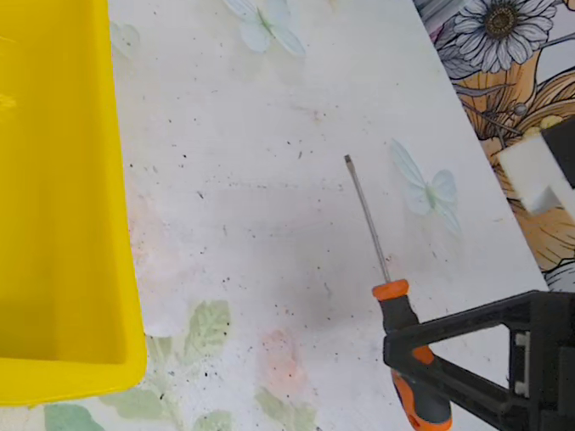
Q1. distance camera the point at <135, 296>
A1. approximately 25 cm

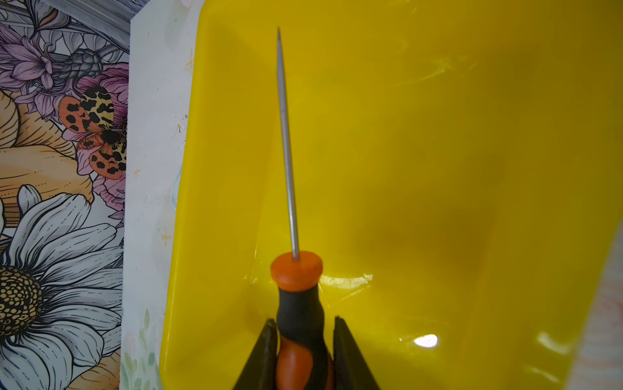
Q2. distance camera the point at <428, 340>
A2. approximately 13 cm

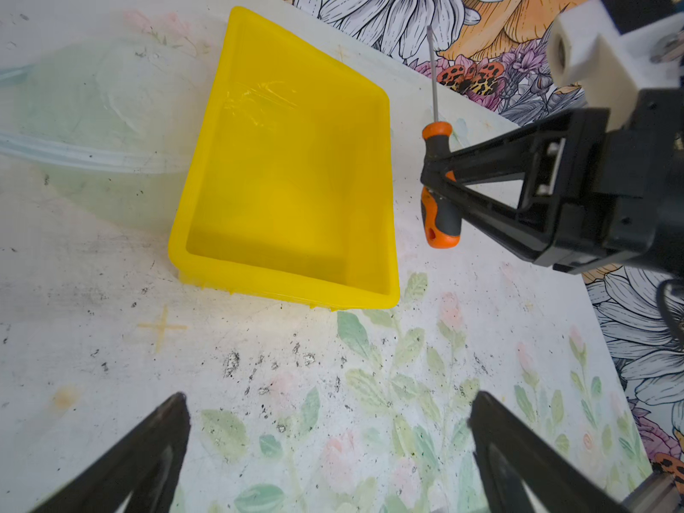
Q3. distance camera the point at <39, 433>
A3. approximately 17 cm

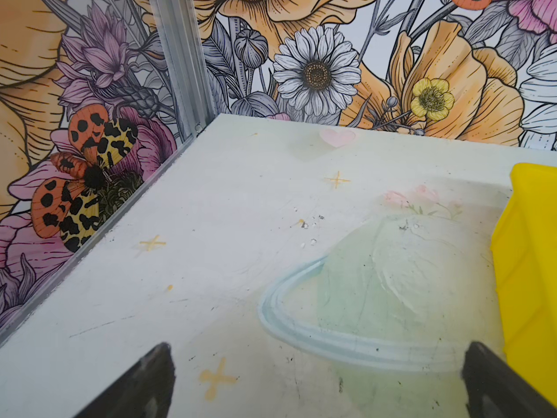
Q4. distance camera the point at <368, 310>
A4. approximately 23 cm

